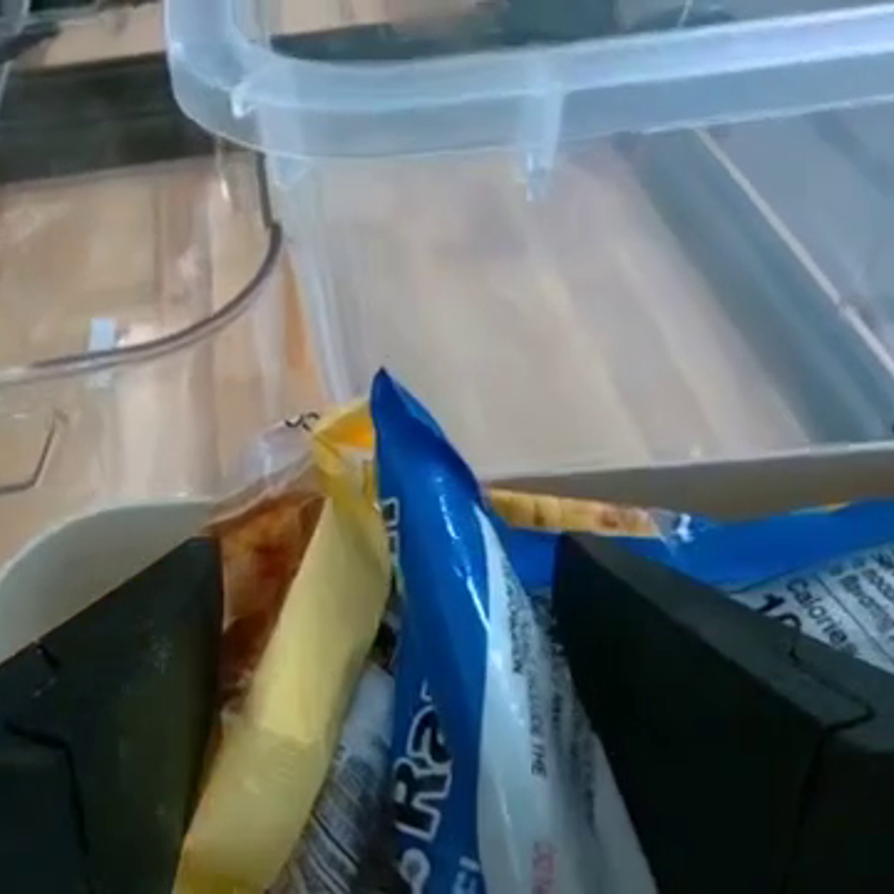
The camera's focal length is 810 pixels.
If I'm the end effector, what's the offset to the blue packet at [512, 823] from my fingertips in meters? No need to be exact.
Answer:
0.01 metres to the right, 0.00 metres down and 0.04 metres back.
